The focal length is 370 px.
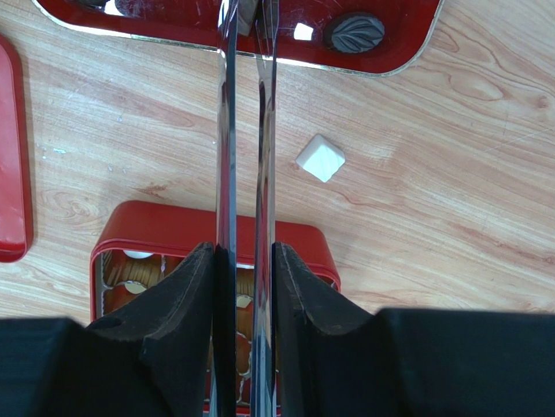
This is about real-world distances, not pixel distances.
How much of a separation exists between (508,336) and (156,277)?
27.4 cm

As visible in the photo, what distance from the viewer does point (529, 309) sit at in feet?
1.319

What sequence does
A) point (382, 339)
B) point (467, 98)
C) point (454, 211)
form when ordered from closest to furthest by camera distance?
1. point (382, 339)
2. point (467, 98)
3. point (454, 211)

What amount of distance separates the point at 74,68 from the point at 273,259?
205 mm

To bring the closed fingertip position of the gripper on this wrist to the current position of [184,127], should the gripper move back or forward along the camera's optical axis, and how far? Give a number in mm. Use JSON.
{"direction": "forward", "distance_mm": 116}

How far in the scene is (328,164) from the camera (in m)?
0.276

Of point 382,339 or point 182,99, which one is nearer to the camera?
point 382,339

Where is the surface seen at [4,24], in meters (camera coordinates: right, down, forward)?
(-0.172, -0.116, 0.217)

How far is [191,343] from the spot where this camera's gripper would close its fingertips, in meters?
0.068

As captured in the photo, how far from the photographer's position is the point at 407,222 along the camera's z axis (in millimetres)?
330

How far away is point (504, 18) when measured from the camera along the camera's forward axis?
253 millimetres

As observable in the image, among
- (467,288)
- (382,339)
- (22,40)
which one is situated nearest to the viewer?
(382,339)

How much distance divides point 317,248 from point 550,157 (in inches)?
7.74

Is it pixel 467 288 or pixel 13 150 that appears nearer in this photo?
pixel 13 150

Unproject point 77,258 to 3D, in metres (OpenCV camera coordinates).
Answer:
(-0.176, 0.044, 0.313)

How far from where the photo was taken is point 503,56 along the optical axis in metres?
0.266

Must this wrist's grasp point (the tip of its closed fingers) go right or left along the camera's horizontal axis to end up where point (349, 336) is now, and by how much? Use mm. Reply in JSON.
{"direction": "right", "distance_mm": 23}

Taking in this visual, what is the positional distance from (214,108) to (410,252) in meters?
0.215

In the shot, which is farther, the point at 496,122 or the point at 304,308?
the point at 496,122

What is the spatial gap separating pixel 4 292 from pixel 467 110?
0.421 meters

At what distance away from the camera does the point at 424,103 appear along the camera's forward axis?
0.909 feet

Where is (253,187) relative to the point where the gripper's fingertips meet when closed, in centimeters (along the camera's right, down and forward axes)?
(-0.5, -3.3, 14.7)

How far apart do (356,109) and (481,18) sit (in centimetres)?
9.3

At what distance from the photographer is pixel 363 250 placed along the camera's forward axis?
34.1 centimetres

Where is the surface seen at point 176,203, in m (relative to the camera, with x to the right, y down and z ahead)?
(-0.082, -0.004, 0.296)

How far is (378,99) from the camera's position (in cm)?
27.1

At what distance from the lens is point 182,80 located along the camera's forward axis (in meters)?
0.248
